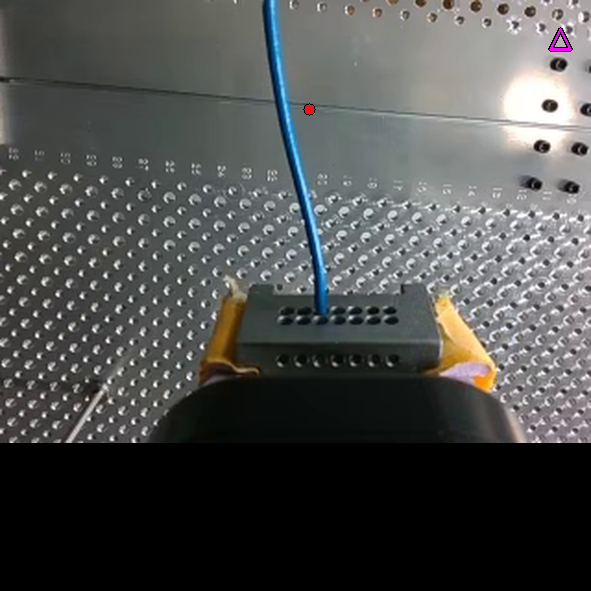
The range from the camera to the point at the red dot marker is 0.424 m.
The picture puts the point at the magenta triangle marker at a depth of 0.401 m.
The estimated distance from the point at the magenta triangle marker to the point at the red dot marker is 0.190 m.
